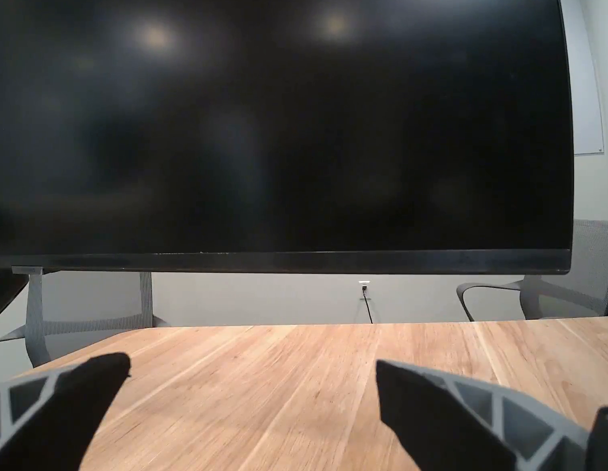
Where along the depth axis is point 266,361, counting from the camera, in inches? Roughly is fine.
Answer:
25 inches.
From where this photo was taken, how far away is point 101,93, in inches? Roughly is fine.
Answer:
About 11 inches from the camera.
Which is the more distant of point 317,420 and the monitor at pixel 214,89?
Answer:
The farther one is point 317,420.
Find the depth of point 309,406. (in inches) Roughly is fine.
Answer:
19 inches.
